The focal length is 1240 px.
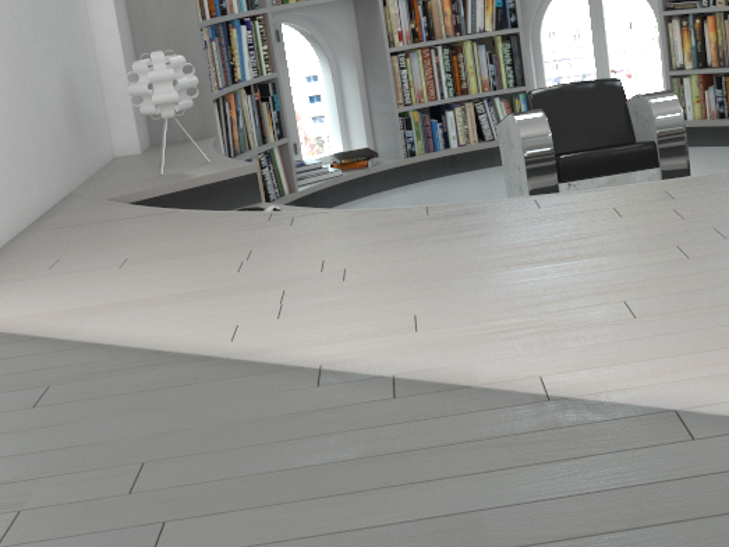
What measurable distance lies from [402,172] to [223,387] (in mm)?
5518

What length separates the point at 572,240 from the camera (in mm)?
3340

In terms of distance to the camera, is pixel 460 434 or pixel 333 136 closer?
pixel 460 434

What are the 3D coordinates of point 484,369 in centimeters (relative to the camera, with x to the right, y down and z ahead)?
(24, 19, 248)

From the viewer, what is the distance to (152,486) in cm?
219

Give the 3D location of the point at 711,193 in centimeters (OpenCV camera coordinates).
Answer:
(104, -24, 363)

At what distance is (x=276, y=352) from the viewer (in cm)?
280

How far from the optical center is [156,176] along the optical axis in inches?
215

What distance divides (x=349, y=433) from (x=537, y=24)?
666 centimetres

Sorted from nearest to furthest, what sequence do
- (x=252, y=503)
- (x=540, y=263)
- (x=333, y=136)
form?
(x=252, y=503)
(x=540, y=263)
(x=333, y=136)

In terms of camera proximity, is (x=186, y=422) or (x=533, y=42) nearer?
(x=186, y=422)

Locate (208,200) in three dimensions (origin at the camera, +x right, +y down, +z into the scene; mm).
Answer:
(-659, -314, 5325)

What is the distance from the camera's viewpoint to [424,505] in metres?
1.94

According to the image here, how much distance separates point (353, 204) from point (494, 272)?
462 centimetres

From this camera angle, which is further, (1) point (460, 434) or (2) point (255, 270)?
(2) point (255, 270)

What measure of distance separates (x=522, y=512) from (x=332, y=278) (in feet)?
5.09

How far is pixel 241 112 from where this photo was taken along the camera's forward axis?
7.05m

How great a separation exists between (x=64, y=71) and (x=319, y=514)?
3.95m

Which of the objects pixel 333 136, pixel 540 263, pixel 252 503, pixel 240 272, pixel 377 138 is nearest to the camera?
pixel 252 503

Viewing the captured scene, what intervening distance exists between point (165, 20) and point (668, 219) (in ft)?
12.0

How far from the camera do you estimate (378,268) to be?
3.37m

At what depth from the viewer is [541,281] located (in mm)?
3012

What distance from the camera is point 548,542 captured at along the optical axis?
1.77 metres
